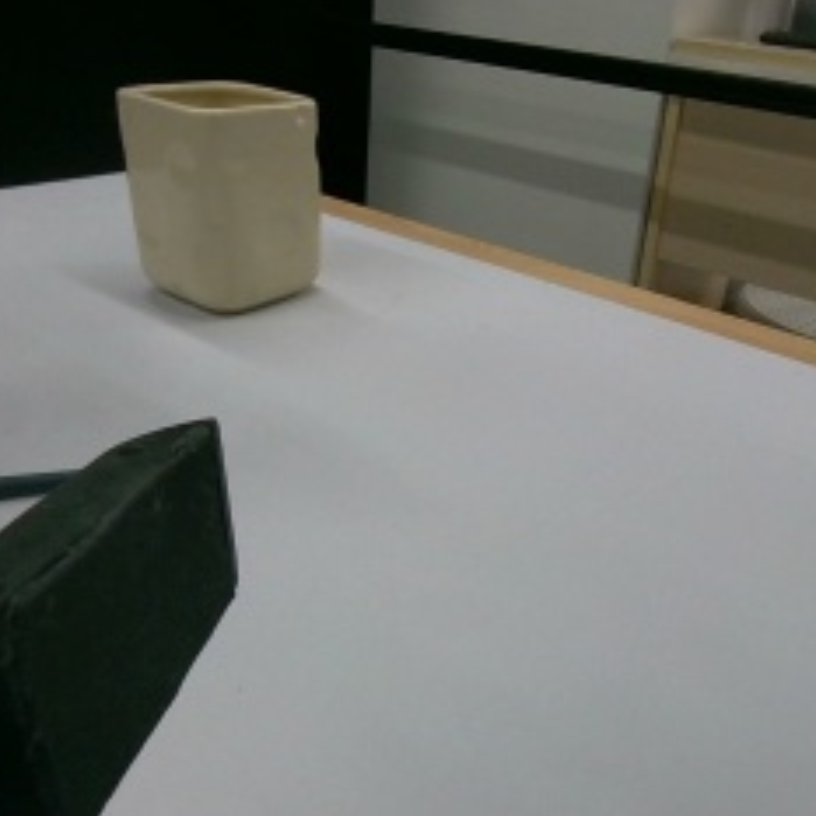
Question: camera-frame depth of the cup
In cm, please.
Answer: 36 centimetres.

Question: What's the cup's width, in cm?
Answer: 10 centimetres.

